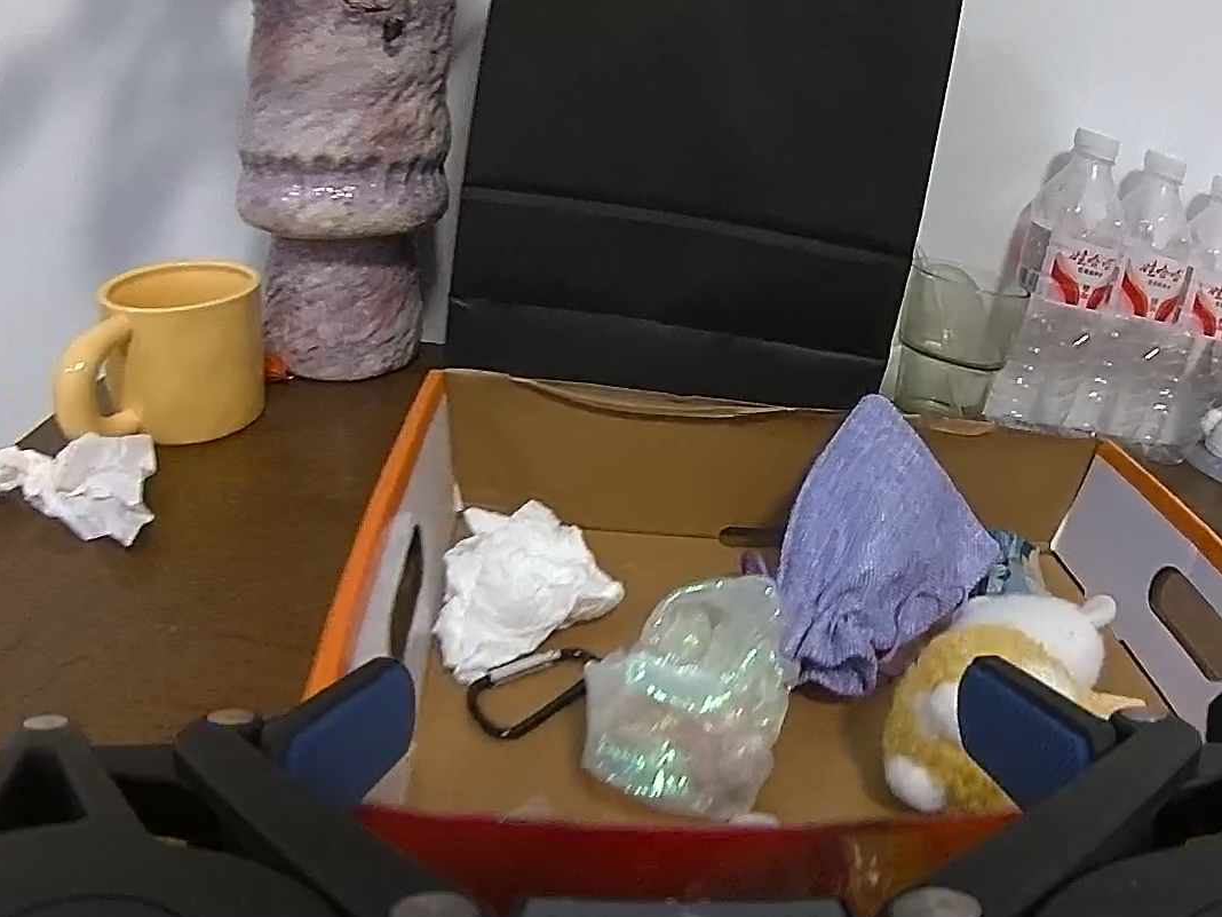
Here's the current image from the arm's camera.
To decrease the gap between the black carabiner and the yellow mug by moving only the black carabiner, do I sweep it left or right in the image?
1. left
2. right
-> 1
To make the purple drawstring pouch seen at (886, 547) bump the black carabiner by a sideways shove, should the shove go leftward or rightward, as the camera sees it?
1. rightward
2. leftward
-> 2
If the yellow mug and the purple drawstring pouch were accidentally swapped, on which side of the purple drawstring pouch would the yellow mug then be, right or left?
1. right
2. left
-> 1
